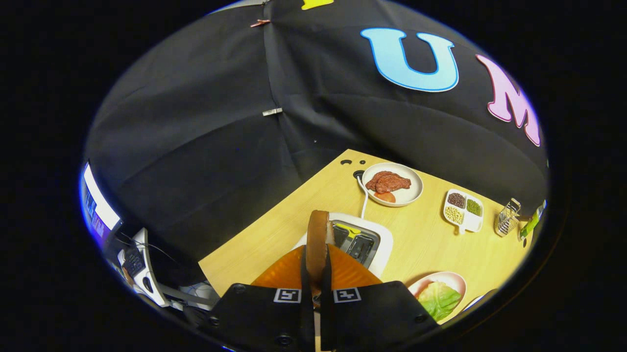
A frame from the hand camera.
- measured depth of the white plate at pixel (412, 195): 45 cm.
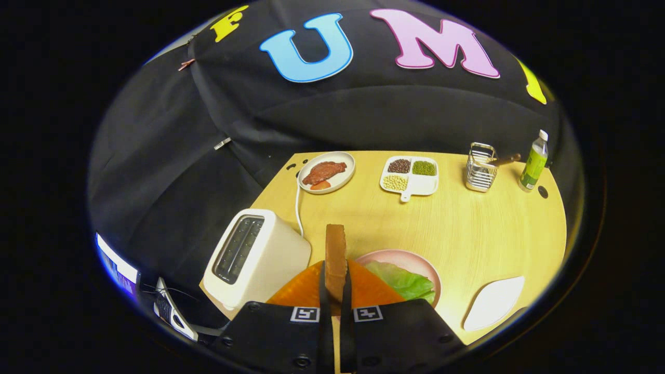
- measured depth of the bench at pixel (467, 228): 29 cm.
